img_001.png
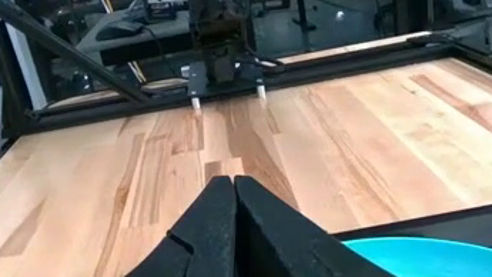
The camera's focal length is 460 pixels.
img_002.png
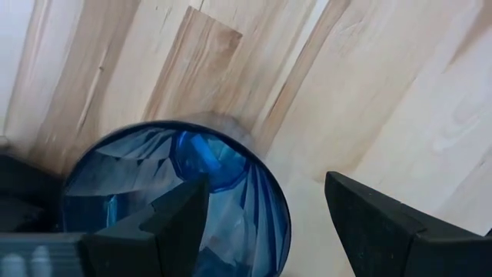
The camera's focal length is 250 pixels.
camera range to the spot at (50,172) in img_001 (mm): 601
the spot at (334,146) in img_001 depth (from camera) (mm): 549
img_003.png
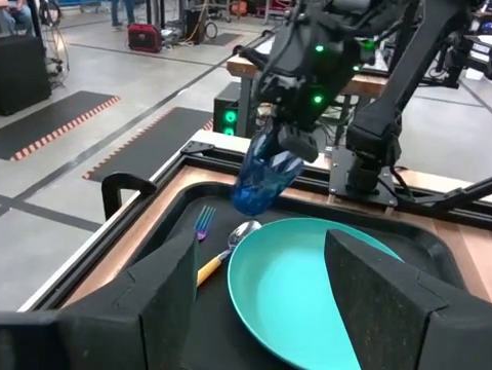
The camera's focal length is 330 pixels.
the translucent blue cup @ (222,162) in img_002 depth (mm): 206
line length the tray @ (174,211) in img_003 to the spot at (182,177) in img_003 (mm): 129
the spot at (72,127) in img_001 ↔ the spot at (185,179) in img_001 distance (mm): 326
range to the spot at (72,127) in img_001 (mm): 754
